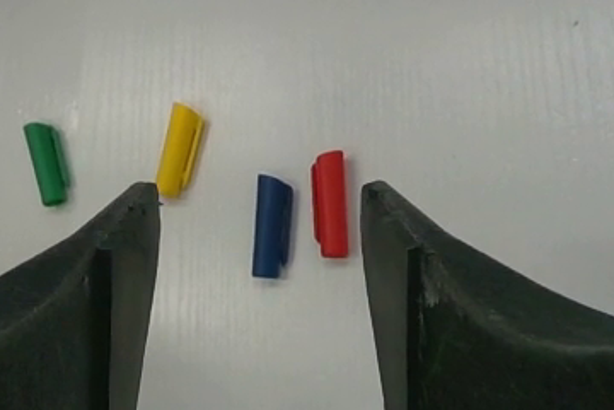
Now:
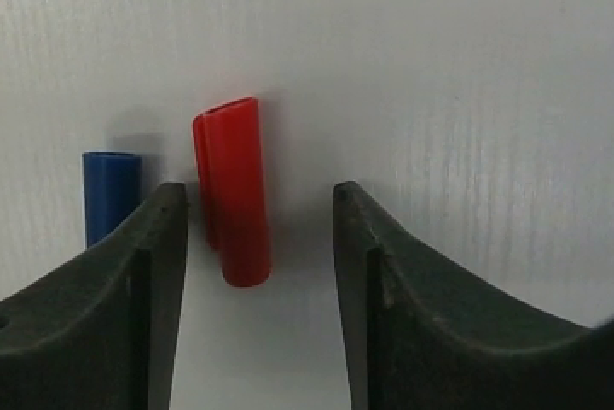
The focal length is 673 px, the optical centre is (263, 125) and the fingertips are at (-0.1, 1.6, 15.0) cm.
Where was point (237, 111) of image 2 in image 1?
[332, 158]
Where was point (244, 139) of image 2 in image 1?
[335, 171]
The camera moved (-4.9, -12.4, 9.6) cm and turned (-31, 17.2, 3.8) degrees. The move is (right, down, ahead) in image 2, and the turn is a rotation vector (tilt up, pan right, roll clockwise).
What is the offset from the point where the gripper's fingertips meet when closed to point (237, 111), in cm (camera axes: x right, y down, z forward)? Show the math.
In image 1: (332, 158)
Lens distortion: small
With the camera's turn undone = (332, 158) rotated by (31, -17.2, -3.8) degrees = (107, -240)
Parallax in y = -240 - 111 = -351 px
Pixels from centre = -240 - 125 = -365 px
Depth = (focal length × move down - pixels from centre × move ahead) / parallax = (673 × (-12.4) - (-365) × 9.6) / (-351) = (-8345.2 - (-3504)) / (-351) = -4841.2 / (-351) = 13.8 cm
Right of the camera = (x - centre x) × depth / focal length = (237 - 263) × 13.8 / 673 = -0.5 cm
Down from the camera = (y - centre y) × depth / focal length = (111 - 125) × 13.8 / 673 = -0.3 cm
From the fingertips = (right, down, depth) - fingertips = (-0.5, -0.3, 13.8) - (-0.1, 1.6, 15.0) = (-0.4, -1.9, -1.2) cm
Between the fingers? no
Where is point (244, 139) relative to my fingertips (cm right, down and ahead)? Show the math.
In image 1: (335, 171)
Lens distortion: small
With the camera's turn undone = (335, 171) rotated by (31, -17.2, -3.8) degrees = (112, -223)
Parallax in y = -223 - 139 = -362 px
Pixels from centre = -223 - 125 = -348 px
Depth = (focal length × move down - pixels from centre × move ahead) / parallax = (673 × (-12.4) - (-348) × 9.6) / (-362) = (-8345.2 - (-3340.8)) / (-362) = -5004.4 / (-362) = 13.8 cm
Right of the camera = (x - centre x) × depth / focal length = (244 - 263) × 13.8 / 673 = -0.4 cm
Down from the camera = (y - centre y) × depth / focal length = (139 - 125) × 13.8 / 673 = 0.3 cm
From the fingertips = (right, down, depth) - fingertips = (-0.4, 0.3, 13.8) - (-0.1, 1.6, 15.0) = (-0.3, -1.3, -1.2) cm
Between the fingers? maybe
